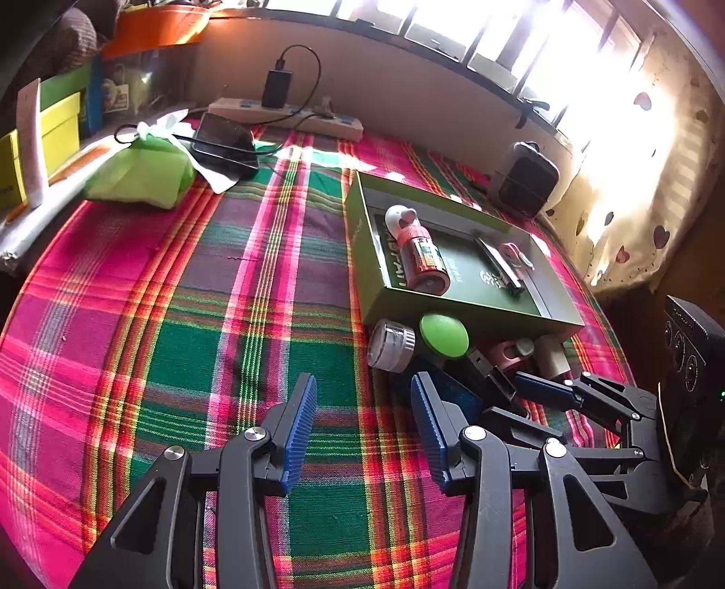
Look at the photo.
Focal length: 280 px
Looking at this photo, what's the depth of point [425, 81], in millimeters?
407
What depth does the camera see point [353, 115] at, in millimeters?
462
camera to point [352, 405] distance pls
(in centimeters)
14.1
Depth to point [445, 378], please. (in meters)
0.149
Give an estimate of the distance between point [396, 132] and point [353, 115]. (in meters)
0.098
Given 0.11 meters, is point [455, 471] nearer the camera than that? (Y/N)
Y
